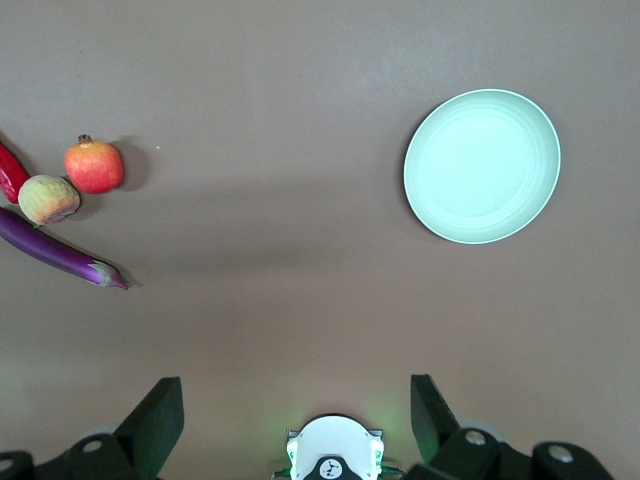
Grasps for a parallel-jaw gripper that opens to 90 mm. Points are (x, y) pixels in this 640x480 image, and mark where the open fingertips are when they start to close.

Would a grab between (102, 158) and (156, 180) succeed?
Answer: No

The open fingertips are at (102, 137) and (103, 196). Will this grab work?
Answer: Yes

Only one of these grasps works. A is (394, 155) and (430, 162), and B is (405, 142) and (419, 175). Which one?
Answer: A

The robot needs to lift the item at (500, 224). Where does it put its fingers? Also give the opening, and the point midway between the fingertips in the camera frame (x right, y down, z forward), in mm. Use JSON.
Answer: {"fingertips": [[443, 242], [456, 215]], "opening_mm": 48, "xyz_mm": [201, -19, 610]}

